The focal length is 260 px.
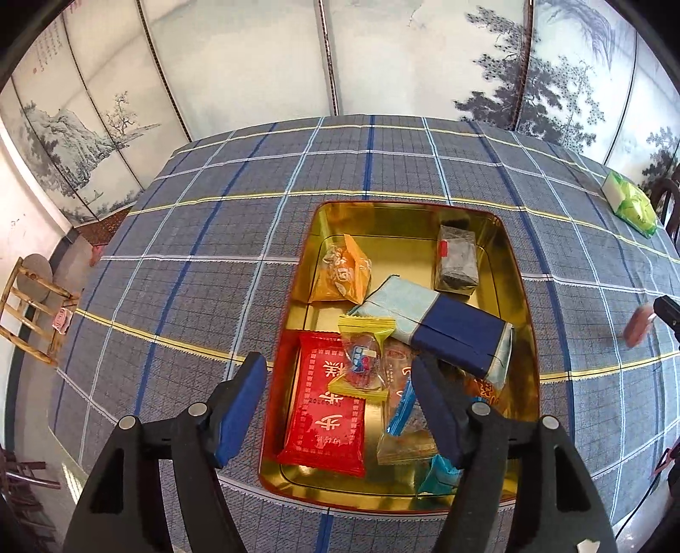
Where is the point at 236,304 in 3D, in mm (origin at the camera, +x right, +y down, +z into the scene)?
(-99, 14, 240)

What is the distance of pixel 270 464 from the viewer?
0.138 m

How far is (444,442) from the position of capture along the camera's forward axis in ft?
0.230

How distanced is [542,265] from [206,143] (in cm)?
67.1

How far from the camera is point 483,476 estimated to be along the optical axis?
1.79 inches

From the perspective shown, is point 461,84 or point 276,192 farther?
point 461,84

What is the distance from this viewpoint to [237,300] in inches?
9.53

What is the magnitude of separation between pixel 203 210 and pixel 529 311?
1.309 feet

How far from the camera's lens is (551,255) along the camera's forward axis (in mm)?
231

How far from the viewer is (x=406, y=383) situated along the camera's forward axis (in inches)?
6.63

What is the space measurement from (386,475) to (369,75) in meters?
0.738

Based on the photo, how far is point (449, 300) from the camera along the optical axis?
189mm

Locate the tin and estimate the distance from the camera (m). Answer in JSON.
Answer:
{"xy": [508, 276], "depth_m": 0.187}

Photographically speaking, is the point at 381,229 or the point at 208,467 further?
the point at 381,229

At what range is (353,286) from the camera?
0.197 m

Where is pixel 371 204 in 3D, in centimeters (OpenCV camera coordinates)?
(3.0, -7.6, 22.5)

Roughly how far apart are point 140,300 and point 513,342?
396 millimetres

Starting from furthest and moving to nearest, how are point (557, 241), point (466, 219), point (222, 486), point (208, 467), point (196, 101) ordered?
point (196, 101) → point (557, 241) → point (466, 219) → point (222, 486) → point (208, 467)
